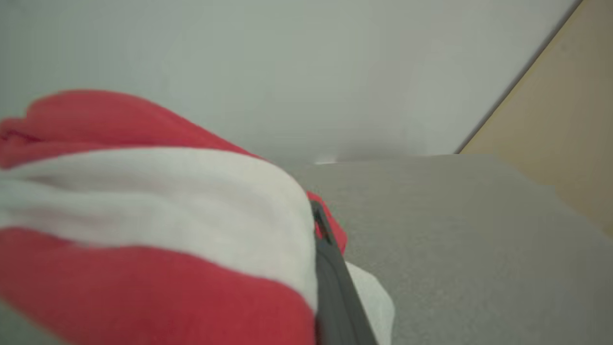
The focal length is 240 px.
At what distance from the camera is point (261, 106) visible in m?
0.465

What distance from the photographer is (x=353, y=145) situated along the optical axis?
63.6cm

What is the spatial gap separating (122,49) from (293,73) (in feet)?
0.846

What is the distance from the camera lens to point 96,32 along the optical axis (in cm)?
29.9

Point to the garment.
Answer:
(141, 203)

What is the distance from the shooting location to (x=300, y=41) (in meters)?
0.418

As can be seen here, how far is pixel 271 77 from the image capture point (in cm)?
43.8

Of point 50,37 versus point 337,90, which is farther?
point 337,90

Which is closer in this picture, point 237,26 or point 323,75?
point 237,26

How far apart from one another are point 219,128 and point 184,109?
0.068 metres

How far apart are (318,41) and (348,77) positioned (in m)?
0.103

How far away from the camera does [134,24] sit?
12.27 inches

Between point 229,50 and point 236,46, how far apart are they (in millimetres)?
12

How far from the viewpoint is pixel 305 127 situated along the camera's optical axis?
54.3cm

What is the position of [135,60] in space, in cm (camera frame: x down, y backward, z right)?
(-15.6, -33.6, -23.9)

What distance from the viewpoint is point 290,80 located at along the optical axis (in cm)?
45.7

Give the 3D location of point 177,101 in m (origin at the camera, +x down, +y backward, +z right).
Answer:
(-0.115, -0.396, -0.211)

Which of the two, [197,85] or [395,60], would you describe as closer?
[197,85]
